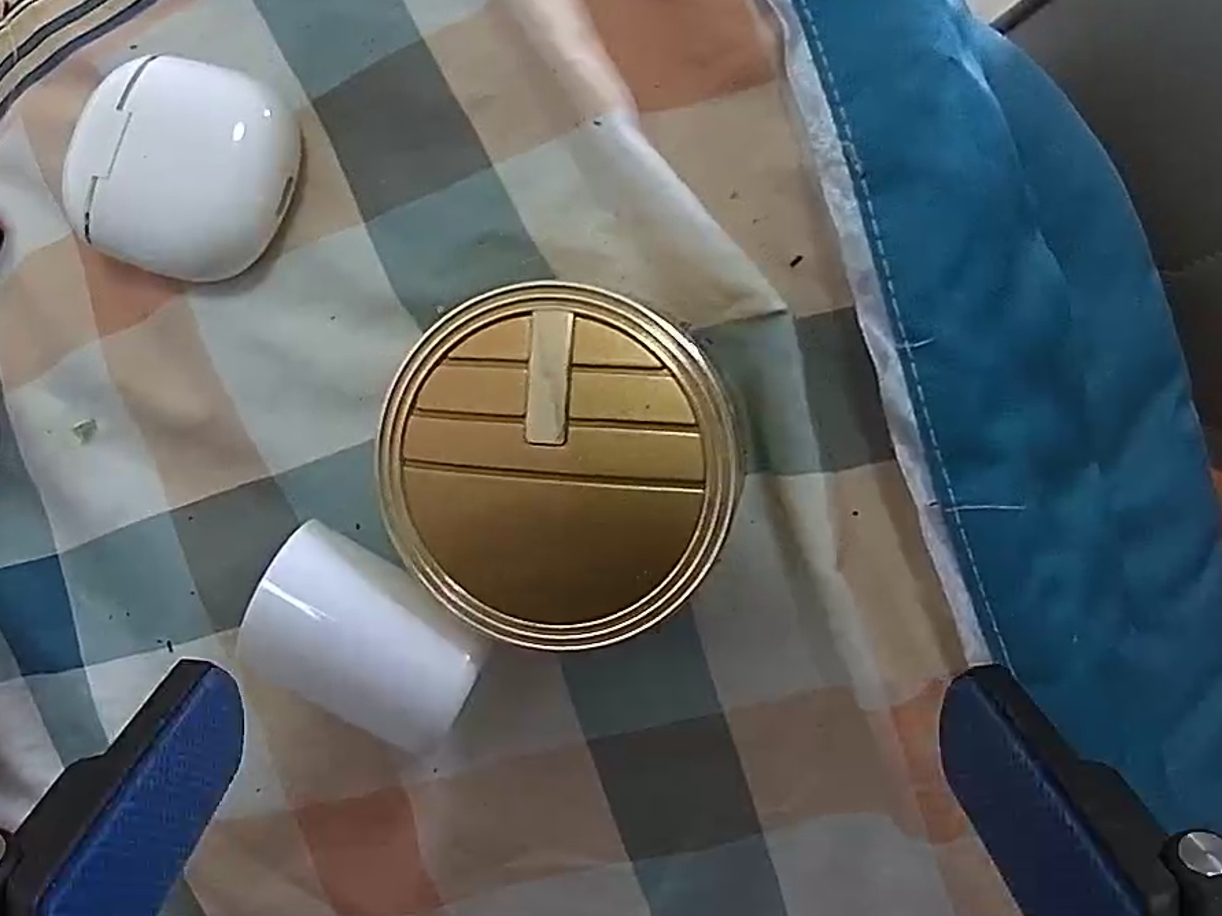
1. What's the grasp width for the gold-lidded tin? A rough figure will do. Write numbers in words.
seven centimetres
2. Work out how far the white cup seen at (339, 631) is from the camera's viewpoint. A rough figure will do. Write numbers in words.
fifteen centimetres
